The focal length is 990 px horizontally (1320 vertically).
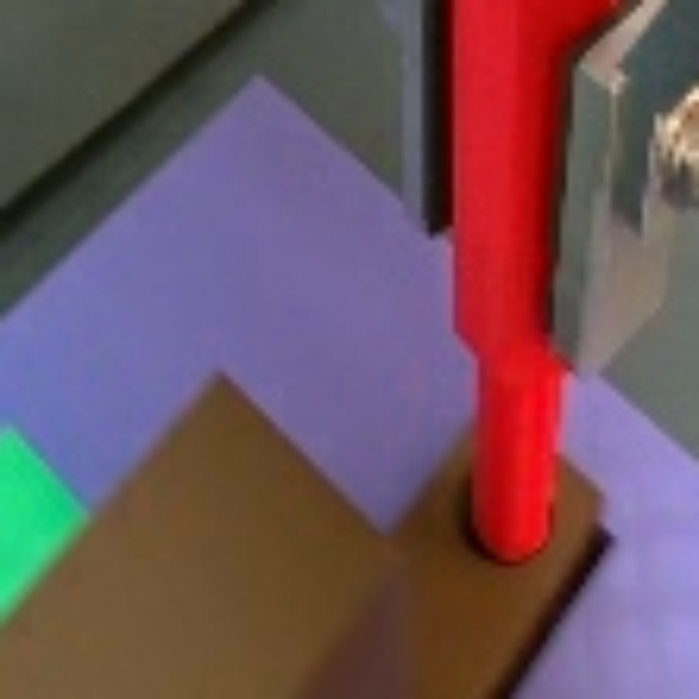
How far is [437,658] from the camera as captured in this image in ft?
0.59

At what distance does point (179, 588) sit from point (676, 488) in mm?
127

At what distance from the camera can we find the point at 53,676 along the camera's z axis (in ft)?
0.36

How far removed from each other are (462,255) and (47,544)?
70mm

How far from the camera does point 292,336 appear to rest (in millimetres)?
229

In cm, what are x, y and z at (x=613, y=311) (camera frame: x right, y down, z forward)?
(3.7, -0.4, 13.5)

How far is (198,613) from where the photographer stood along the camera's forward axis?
0.11 meters

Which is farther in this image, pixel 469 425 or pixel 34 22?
pixel 34 22

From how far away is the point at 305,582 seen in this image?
0.11m

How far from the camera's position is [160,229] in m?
0.25

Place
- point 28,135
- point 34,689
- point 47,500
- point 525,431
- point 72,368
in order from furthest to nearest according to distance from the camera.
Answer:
point 28,135 → point 72,368 → point 525,431 → point 47,500 → point 34,689

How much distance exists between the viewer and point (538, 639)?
19.1 centimetres

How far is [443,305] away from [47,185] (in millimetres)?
160

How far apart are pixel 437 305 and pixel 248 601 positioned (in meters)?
0.13

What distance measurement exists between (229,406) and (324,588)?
0.02 meters

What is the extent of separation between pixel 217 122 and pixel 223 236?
0.03 metres

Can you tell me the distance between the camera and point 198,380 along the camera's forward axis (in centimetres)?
22.5

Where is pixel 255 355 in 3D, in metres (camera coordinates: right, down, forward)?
(-0.021, 0.001, 0.227)

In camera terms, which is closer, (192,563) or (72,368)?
(192,563)

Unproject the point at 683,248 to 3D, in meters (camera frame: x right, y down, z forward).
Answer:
(0.105, -0.024, 0.302)

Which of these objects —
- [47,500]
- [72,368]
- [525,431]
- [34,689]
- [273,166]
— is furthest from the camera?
[273,166]

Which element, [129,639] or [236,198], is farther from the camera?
[236,198]

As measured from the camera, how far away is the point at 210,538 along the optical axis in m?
0.12
